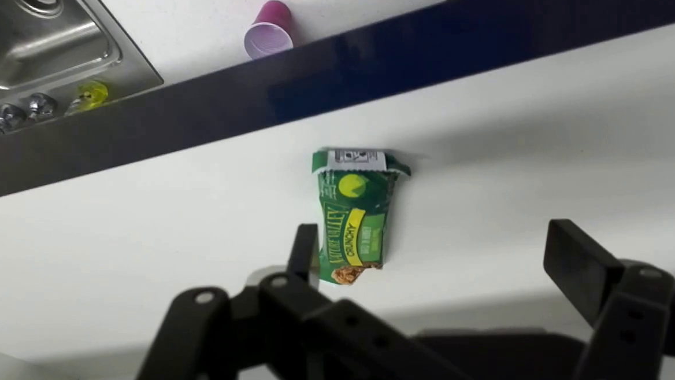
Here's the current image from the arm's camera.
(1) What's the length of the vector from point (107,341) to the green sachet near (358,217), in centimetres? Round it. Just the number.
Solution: 35
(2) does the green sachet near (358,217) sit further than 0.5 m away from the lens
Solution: no
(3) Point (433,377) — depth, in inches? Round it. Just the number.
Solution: 3
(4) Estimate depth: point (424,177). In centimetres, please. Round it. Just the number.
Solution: 25
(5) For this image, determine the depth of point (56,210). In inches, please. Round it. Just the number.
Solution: 11
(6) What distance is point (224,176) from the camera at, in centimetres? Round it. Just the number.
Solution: 25
